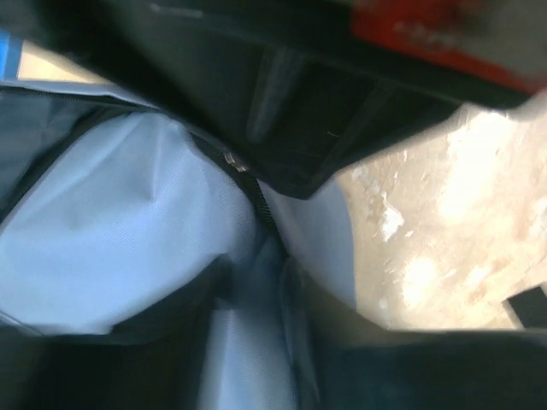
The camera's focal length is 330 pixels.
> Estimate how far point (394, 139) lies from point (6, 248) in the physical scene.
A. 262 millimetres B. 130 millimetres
A.
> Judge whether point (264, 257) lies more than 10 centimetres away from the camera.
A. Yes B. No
A.
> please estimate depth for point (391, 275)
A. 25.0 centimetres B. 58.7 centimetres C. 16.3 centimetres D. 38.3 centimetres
A.
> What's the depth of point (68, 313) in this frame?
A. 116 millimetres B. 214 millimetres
B.
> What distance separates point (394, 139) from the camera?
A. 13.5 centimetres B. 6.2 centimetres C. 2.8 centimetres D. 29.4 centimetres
B.
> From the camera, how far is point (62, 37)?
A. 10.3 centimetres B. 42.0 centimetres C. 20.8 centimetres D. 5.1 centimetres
D.
